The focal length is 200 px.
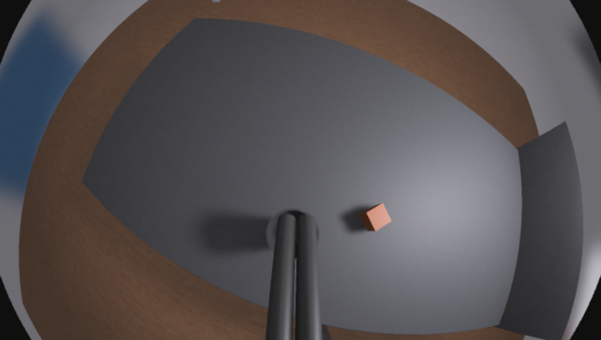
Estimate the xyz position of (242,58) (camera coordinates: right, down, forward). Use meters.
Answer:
(-0.163, -0.311, 0.475)

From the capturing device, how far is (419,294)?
1.077 feet

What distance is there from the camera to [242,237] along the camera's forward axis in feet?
1.140

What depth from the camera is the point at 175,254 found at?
324 mm

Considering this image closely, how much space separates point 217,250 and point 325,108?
1.250 feet

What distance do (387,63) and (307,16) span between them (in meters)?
2.080

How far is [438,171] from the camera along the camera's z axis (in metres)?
0.417

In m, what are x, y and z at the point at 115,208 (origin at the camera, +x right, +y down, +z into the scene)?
(-0.461, 0.096, 0.332)

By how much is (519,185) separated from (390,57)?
1.880m

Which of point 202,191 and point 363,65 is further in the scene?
point 363,65

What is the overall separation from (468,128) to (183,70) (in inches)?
35.48

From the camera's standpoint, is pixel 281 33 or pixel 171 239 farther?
pixel 281 33

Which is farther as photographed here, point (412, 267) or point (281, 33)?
point (281, 33)

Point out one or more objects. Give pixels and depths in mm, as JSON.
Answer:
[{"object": "block", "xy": [375, 217], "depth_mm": 336}]

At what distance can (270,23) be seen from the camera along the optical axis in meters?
1.815

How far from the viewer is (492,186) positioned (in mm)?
421

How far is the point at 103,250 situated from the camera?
1007 mm

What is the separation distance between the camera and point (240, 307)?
1.042 m
